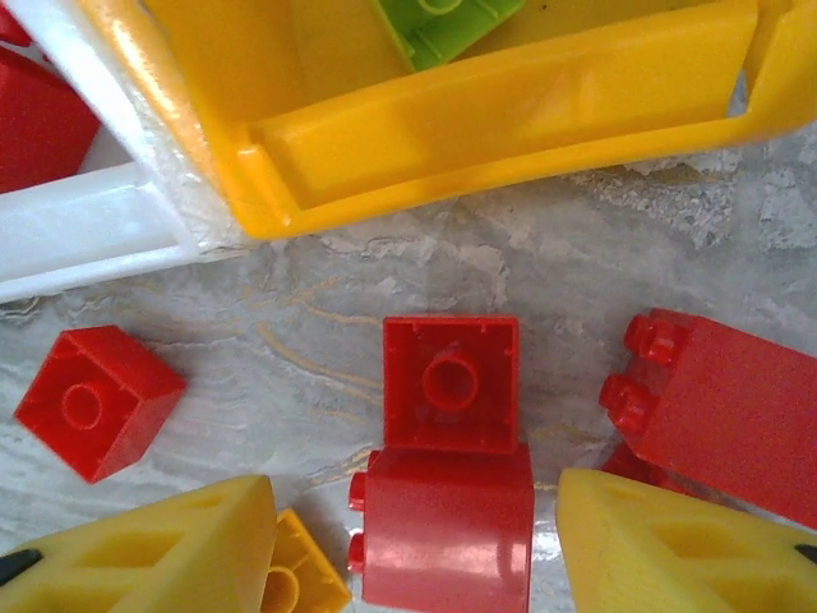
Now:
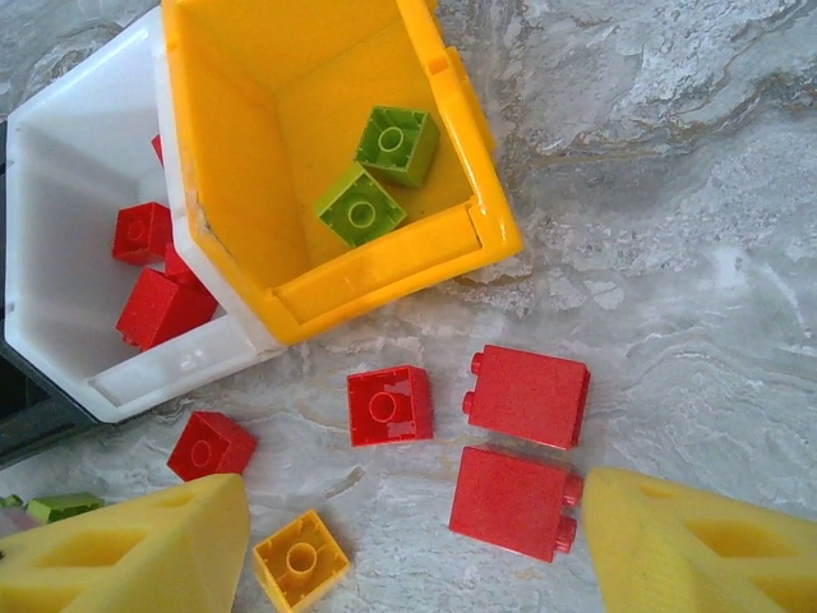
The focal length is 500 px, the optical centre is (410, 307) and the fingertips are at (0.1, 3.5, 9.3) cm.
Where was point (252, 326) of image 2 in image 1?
[192, 196]
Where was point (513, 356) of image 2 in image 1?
[745, 347]
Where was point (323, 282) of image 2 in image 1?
[365, 129]
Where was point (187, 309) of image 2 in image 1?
[21, 119]
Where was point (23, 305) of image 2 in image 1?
out of view
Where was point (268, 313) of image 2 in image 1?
[236, 177]
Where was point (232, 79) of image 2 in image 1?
out of view
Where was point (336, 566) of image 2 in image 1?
[331, 600]
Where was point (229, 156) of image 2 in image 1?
out of view
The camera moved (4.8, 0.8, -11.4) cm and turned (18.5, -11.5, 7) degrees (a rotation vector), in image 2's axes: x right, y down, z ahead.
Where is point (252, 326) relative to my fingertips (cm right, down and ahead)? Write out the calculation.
Same point in image 1: (192, 196)
Lens distortion: small
Without the rotation = (192, 196) rotated by (-18.5, 11.5, -7) degrees = (304, 381)
Shift in y = 381 - 326 = 55 px
Pixels from centre = 381 - 307 = 74 px
Depth = (focal length · move down - pixels from centre · move ahead) / shift = (500 · 0.8 - 74 · (-11.4)) / 55 = (400 - (-843.6)) / 55 = 1243.6 / 55 = 22.6 cm
Right of the camera = (x - centre x) · depth / focal length = (252 - 410) · 22.6 / 500 = -7.1 cm
Down from the camera = (y - centre y) · depth / focal length = (326 - 307) · 22.6 / 500 = 0.9 cm
Offset = (right, down, depth) - fingertips = (-7.1, 0.9, 22.6) - (0.1, 3.5, 9.3) = (-7.2, -2.6, 13.3) cm
Would closing now pinch that exact spot? no
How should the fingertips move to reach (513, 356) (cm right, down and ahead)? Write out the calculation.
Same point in image 1: (745, 347)
Lens distortion: small
Without the rotation = (745, 347) rotated by (-18.5, 11.5, -7) degrees = (967, 483)
Shift in x = 967 - 513 = 454 px
Pixels from centre = 967 - 410 = 557 px
Depth = (focal length · move right - pixels from centre · move ahead) / shift = (500 · 4.8 - 557 · (-11.4)) / 454 = (2400 - (-6349.8)) / 454 = 8749.8 / 454 = 19.3 cm
Right of the camera = (x - centre x) · depth / focal length = (513 - 410) · 19.3 / 500 = 4.0 cm
Down from the camera = (y - centre y) · depth / focal length = (356 - 307) · 19.3 / 500 = 1.9 cm
Offset = (right, down, depth) - fingertips = (4.0, 1.9, 19.3) - (0.1, 3.5, 9.3) = (3.9, -1.6, 10.0) cm
Would closing now pinch that exact spot? no
